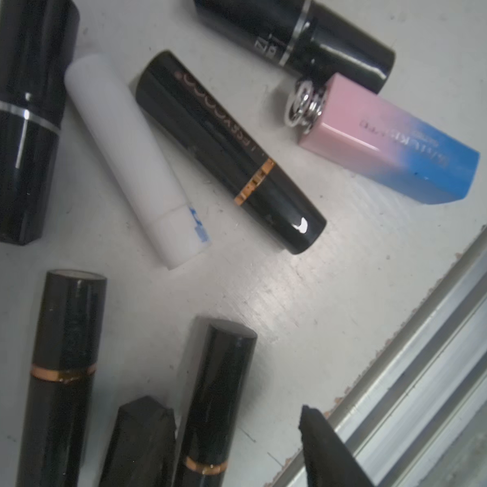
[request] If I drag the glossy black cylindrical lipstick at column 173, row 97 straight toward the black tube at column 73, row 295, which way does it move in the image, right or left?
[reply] left
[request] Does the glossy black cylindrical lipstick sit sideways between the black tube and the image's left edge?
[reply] no
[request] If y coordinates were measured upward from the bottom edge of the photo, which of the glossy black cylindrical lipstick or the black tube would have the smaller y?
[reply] the black tube
